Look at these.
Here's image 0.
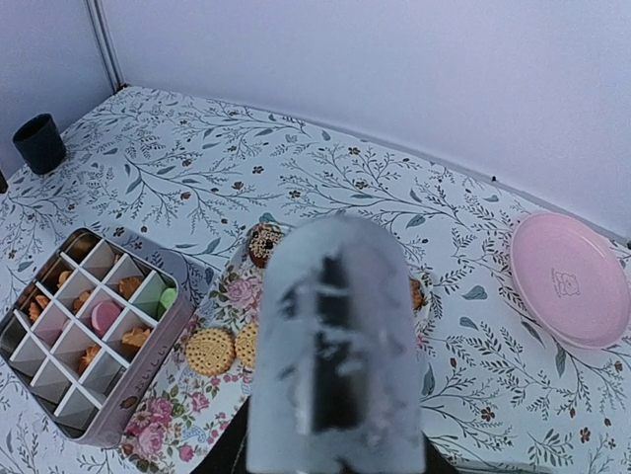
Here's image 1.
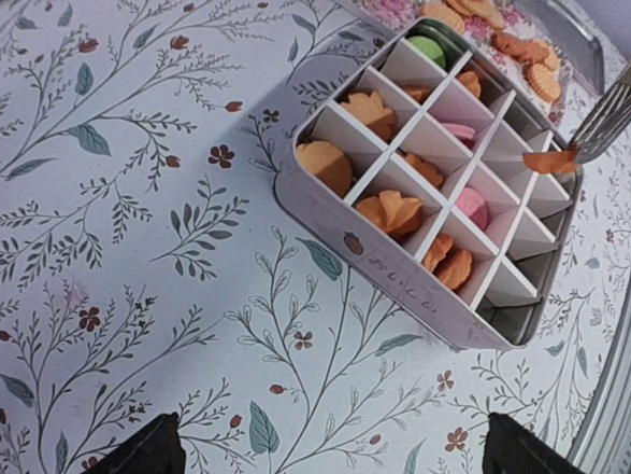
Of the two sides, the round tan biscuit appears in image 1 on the right.
